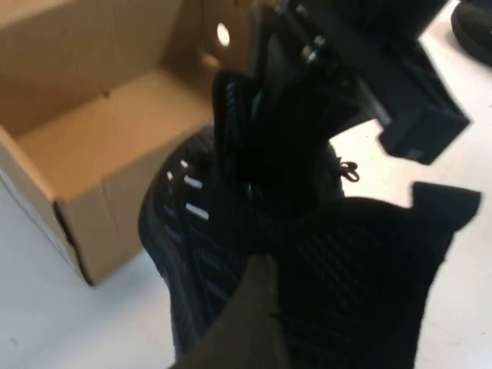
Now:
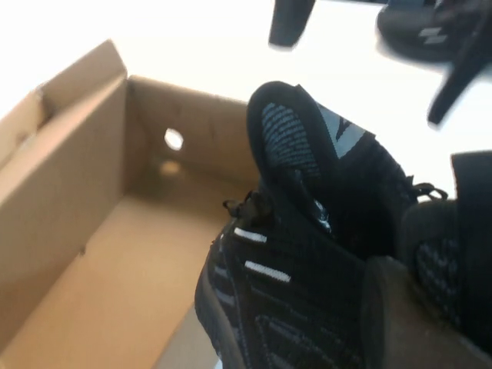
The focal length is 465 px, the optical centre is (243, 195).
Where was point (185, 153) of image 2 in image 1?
[228, 52]
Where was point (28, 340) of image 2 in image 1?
[32, 143]
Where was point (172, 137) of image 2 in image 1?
[222, 32]
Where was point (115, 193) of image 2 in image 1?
[154, 60]
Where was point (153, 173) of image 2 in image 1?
[194, 58]
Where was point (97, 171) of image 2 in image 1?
[145, 28]
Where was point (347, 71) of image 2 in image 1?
hidden
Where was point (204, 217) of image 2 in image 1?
hidden
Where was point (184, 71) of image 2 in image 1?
out of view
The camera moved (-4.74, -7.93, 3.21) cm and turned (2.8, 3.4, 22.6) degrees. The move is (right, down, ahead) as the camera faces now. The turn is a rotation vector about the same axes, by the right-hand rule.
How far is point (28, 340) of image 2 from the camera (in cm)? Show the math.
In image 1: (32, 143)
Lens distortion: small
With the camera's turn undone = (32, 143) rotated by (-2.8, -3.4, -22.6) degrees = (-1, 257)
Shift in y = 257 - 340 = -83 px
Pixels from centre = 257 - 195 = 62 px
Depth = (focal length · move down - pixels from centre · move ahead) / shift = (465 · (-7.93) - 62 · 3.21) / (-83) = (-3687.45 - 199.02) / (-83) = -3886.47 / (-83) = 46.8 cm
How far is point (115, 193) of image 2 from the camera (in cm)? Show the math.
In image 1: (154, 60)
Lens distortion: small
With the camera's turn undone = (154, 60) rotated by (-2.8, -3.4, -22.6) degrees = (86, 132)
Shift in y = 132 - 193 = -61 px
Pixels from centre = 132 - 195 = -63 px
Depth = (focal length · move down - pixels from centre · move ahead) / shift = (465 · (-7.93) - (-63) · 3.21) / (-61) = (-3687.45 - (-202.23)) / (-61) = -3485.22 / (-61) = 57.1 cm
